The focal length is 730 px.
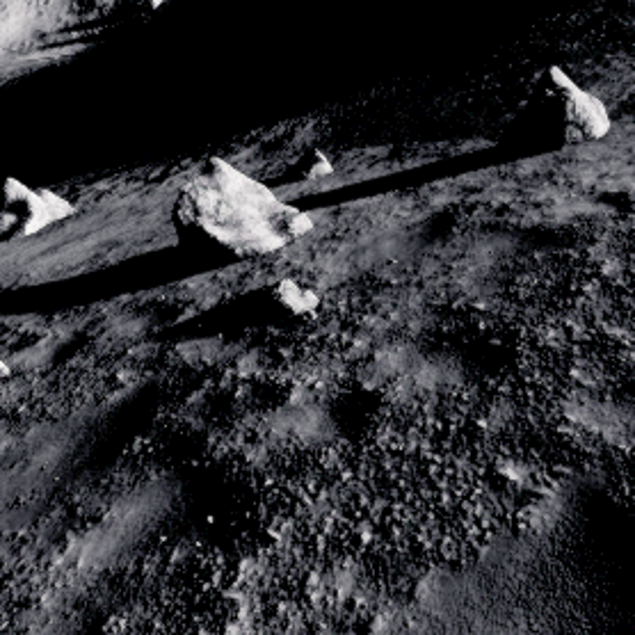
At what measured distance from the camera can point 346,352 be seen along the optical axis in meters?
6.00

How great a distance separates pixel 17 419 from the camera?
665cm

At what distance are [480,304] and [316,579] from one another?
3083mm

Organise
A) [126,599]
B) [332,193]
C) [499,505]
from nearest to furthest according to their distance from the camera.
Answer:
[499,505] → [126,599] → [332,193]

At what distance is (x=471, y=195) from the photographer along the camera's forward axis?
932 cm

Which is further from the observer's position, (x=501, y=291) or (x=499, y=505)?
(x=501, y=291)

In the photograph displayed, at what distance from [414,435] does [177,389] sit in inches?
96.8

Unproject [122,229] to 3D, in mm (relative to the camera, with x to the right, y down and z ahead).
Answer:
(-3326, -1460, 14044)

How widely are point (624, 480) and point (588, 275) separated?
269 cm

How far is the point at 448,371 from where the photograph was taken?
5.16 m

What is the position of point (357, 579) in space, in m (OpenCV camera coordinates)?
(0.20, 1.31, 3.54)

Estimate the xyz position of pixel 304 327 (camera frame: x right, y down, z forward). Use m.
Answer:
(-0.08, 0.12, 6.74)

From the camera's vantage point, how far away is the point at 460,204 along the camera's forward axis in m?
9.01

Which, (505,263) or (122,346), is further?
(122,346)

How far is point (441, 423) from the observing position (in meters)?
4.56

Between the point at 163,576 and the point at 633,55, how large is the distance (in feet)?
49.0

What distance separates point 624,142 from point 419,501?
25.7 ft

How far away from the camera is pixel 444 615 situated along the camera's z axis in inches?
123

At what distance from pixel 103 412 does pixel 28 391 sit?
4.19 feet

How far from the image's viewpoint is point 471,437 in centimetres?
431

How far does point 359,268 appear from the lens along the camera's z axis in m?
7.81

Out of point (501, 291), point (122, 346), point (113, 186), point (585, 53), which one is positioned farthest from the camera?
point (113, 186)

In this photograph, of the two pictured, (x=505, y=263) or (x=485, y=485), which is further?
(x=505, y=263)
